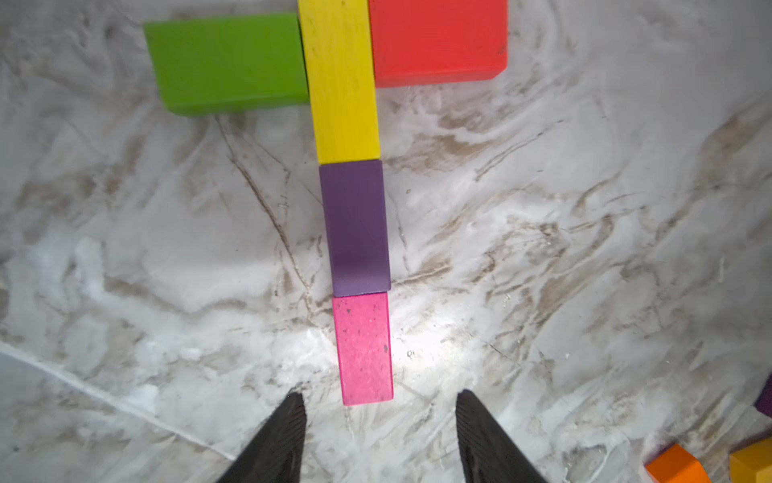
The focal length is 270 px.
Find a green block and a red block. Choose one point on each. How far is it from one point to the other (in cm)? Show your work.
Green block: pixel (228, 62), depth ≈ 11.3 cm
Red block: pixel (439, 39), depth ≈ 11.8 cm
Difference across the image ≈ 9.0 cm
Depth difference = 11.8 - 11.3 = 0.5 cm
Straight-line distance = √(difference across the image² + depth difference²) = √(9.0² + 0.5²) = 9.0 cm
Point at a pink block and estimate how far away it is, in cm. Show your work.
Position in the image: (364, 348)
Opposite edges: (359, 295), (370, 403)
Apparent size = √((370 - 359)² + (403 - 295)²) = 109 px
Real size ≈ 6.0 cm
Depth = focal length · real size / apparent size = 270 · 6.0 / 109 = 14.9 cm
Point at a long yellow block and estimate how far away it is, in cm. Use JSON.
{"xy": [340, 79], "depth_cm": 11.8}
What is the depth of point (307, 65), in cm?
11.6
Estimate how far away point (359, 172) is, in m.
0.126
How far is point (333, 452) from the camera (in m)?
0.173
